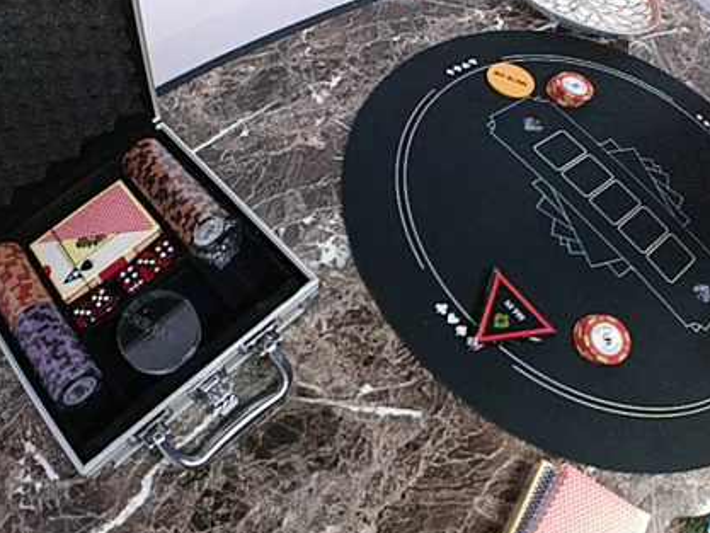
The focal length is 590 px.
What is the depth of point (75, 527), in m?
0.342
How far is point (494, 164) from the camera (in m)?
0.490
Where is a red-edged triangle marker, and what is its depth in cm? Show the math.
Pixel: (511, 319)
Edges: (486, 306), (547, 321)
Apparent size = √((547 − 486)² + (321 − 306)²) = 63 px
True size ≈ 4.8 cm
Depth = focal length × true size ÷ apparent size = 590 × 4.8 ÷ 63 = 45.0 cm
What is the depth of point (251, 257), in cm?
41.3
